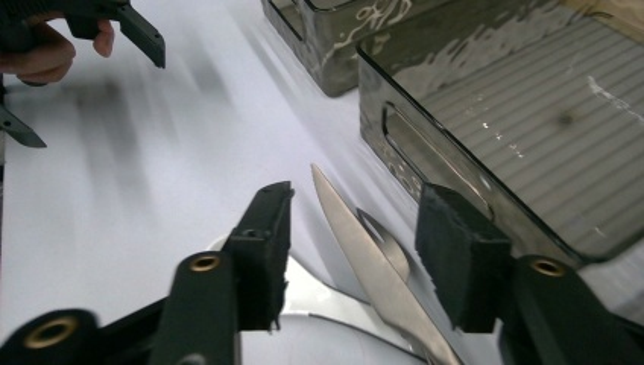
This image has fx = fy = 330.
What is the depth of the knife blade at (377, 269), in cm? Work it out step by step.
Real span ≈ 1.8 cm
Edges: (360, 282), (389, 261)
Span in the image = √((389 - 360)² + (282 - 261)²) = 36 px
Depth = focal length × real span / span in the image = 330 × 1.8 / 36 = 16.5 cm
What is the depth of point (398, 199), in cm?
21.3
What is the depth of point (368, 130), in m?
0.224
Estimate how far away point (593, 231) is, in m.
0.191
